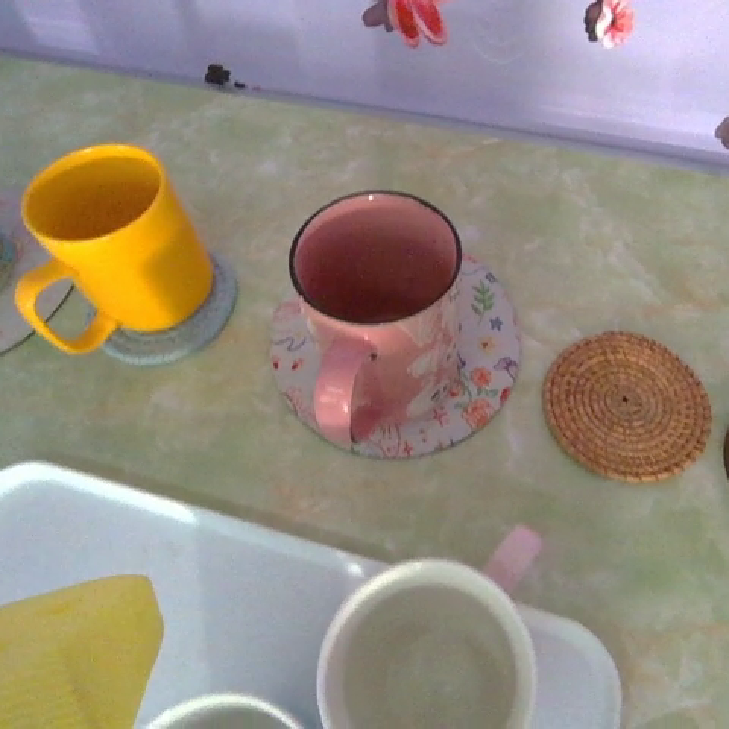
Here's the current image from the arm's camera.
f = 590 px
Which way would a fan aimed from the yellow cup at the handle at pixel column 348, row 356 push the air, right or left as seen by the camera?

Right

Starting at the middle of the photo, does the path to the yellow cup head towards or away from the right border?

Away from

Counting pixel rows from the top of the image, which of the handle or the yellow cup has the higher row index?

The handle

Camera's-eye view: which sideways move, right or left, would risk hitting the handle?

Left

